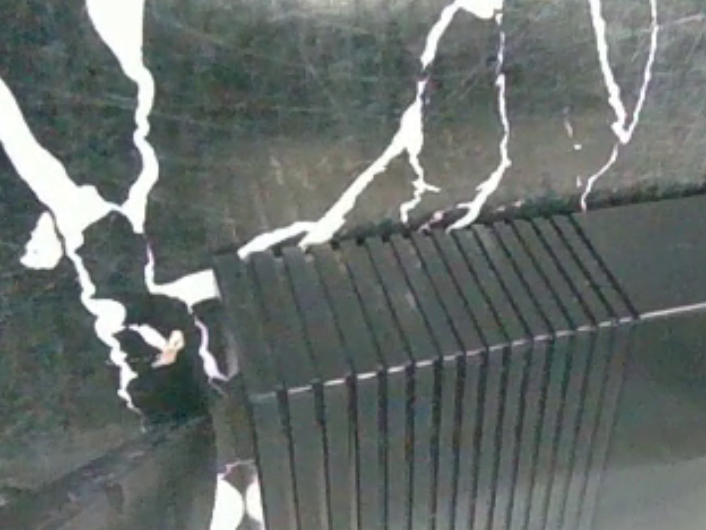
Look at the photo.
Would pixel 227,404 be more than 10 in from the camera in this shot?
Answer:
no
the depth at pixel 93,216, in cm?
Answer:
12.8 cm
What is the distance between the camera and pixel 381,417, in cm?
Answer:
12.4 cm
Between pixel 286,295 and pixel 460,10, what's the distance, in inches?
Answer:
1.7 in
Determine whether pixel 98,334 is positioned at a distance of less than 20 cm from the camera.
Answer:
yes
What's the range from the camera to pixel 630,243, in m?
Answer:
0.136 m
